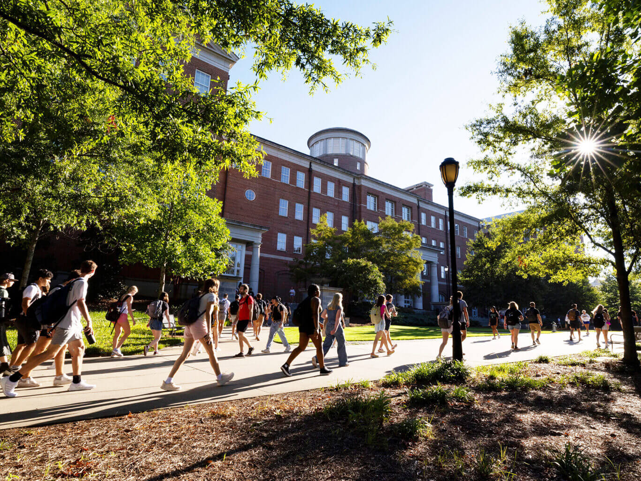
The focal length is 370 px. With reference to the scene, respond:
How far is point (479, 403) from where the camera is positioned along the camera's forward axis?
5.46 metres

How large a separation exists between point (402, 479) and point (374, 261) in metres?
30.4

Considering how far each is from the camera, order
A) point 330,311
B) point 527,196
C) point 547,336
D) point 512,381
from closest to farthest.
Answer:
point 512,381 → point 330,311 → point 527,196 → point 547,336

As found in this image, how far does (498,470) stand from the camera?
317cm

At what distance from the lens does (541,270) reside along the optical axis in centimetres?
1170

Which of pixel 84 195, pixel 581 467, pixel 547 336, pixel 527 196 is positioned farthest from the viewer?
pixel 547 336

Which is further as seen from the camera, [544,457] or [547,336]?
[547,336]

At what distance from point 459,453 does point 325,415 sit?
1.64 metres

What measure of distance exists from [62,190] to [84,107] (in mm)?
4685

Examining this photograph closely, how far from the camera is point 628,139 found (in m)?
8.06

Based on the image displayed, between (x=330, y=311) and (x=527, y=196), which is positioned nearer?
(x=330, y=311)

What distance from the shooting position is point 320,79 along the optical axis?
289 inches

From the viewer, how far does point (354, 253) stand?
1288 inches

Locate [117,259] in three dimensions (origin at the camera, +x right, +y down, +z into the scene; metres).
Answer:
(-14.00, 1.28, 26.26)

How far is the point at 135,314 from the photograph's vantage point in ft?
64.3

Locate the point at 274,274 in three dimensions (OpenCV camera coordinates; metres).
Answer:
(-4.42, 3.33, 36.63)

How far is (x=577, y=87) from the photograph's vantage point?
5.82 meters

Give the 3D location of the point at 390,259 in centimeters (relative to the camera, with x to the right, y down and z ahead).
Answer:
(633, 170, 3323)

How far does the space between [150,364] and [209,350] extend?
3102mm

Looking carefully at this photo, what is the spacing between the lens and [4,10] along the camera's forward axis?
5979 mm

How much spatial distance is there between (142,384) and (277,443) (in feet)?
11.5

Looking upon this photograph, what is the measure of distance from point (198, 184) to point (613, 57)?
67.3 ft

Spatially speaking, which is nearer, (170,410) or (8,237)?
(170,410)
